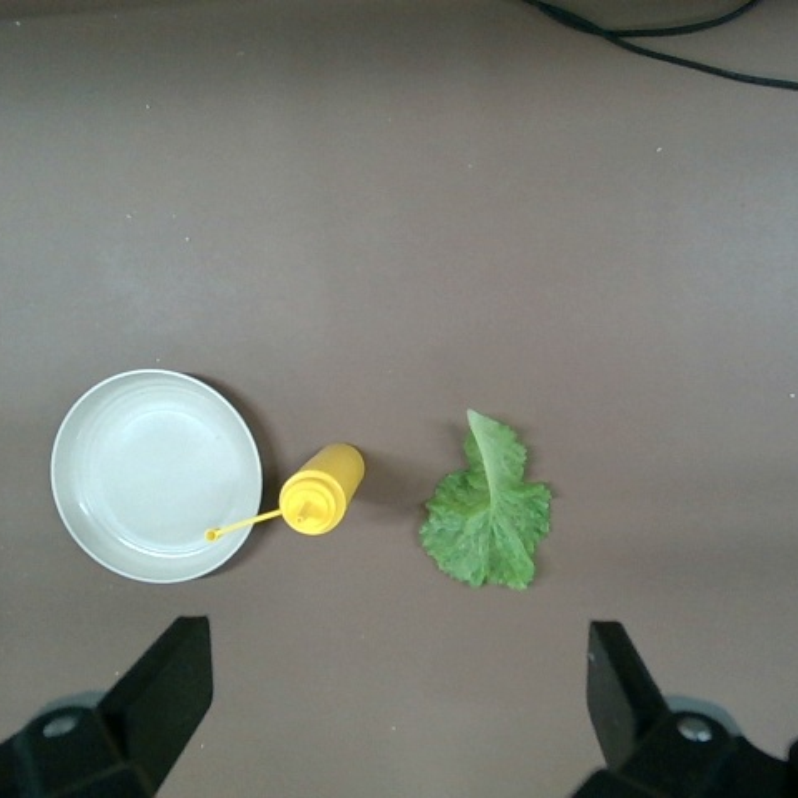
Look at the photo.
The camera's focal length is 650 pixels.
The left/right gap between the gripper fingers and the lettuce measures 50 mm to the right.
